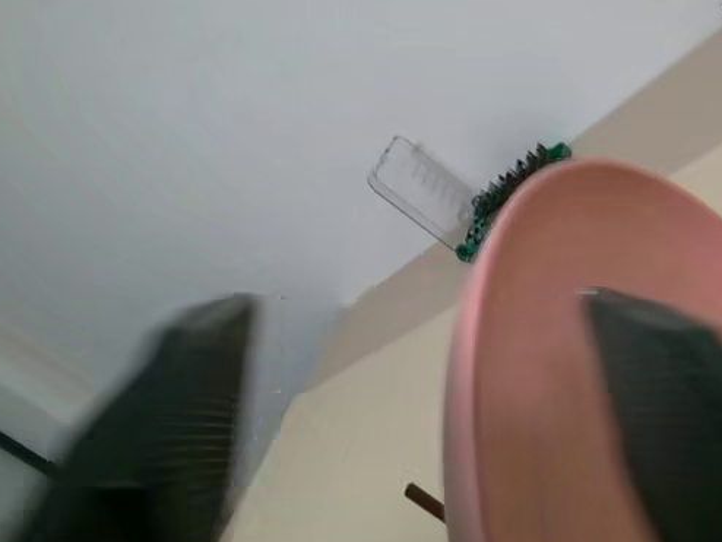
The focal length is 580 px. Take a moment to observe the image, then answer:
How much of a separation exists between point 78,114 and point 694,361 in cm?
100.0

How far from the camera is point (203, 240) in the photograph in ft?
3.33

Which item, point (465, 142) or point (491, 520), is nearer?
point (491, 520)

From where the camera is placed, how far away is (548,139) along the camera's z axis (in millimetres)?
704

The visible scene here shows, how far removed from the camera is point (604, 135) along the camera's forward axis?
2.012ft

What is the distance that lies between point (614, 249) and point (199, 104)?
0.77 metres

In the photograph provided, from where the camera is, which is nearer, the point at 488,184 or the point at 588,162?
the point at 588,162

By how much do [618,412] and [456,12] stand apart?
2.099 feet

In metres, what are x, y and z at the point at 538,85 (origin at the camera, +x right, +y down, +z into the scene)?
(0.206, -0.214, 0.666)

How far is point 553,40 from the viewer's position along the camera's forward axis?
62.9 cm

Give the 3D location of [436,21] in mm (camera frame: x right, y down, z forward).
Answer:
(86, -282, 653)

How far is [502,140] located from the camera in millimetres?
725

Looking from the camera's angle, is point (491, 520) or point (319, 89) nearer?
point (491, 520)

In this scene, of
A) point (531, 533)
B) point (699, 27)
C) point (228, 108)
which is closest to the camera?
point (531, 533)

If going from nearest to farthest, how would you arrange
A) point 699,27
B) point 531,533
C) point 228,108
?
point 531,533 < point 699,27 < point 228,108

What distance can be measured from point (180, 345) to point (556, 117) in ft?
2.25

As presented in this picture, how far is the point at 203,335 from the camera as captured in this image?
8.2 cm

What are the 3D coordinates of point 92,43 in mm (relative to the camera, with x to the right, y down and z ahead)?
(-380, -324, 823)

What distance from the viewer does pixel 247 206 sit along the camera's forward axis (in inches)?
36.59

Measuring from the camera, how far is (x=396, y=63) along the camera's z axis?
702mm

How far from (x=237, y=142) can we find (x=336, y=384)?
1.248 feet

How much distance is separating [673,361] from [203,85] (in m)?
0.82

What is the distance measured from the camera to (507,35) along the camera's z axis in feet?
2.10
